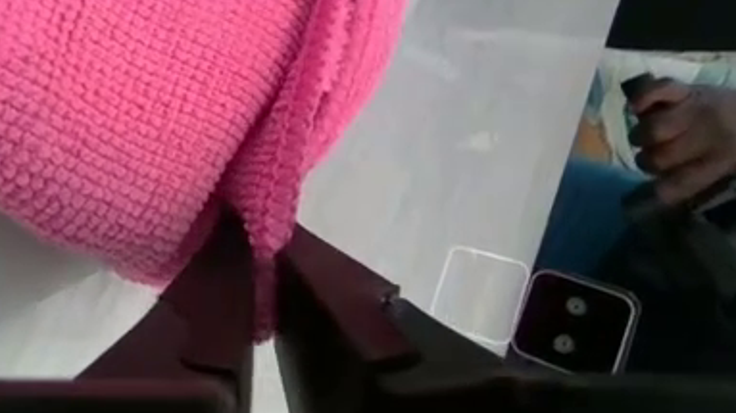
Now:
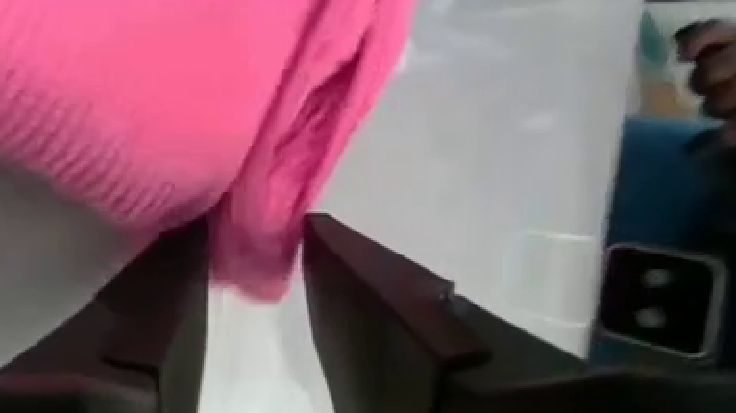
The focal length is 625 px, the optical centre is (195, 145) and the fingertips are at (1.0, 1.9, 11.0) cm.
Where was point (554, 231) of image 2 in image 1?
[489, 253]
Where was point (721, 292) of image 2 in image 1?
[632, 327]
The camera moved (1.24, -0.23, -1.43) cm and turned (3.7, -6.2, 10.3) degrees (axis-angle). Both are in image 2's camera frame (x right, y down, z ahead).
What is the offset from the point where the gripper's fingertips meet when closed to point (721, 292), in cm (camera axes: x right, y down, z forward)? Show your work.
Same point in image 1: (632, 327)
Lens distortion: small
Corrected for the turn = (632, 327) rotated by (-3.7, 6.2, -10.3) degrees = (784, 293)
Shift in x = 784 − 721 = 63 px
Pixels from centre = 784 − 195 = 589 px
Depth = (focal length × move right − pixels from centre × move ahead) / shift = (625 × 1.24 − 589 × (-1.43)) / 63 = (775 − (-842.27)) / 63 = 1617.27 / 63 = 25.7 cm
Right of the camera ≈ 22.0 cm
Down from the camera ≈ 6.2 cm
Offset = (right, down, depth) − fingertips = (22.0, 6.2, 25.7) − (1.0, 1.9, 11.0) = (21.0, 4.3, 14.7) cm
Is that point where the fingertips would close? no
